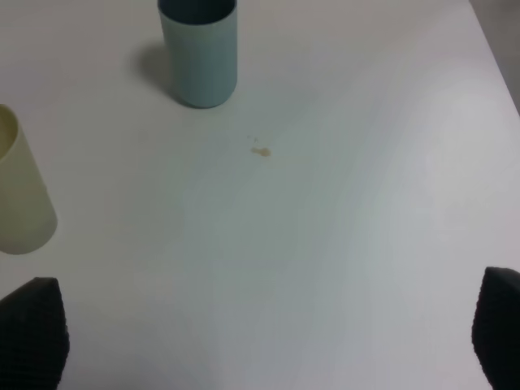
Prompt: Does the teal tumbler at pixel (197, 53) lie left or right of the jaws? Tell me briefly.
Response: To line up with the teal tumbler at pixel (197, 53), the gripper must shift left.

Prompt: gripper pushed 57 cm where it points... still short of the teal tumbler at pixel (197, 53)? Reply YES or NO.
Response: NO.

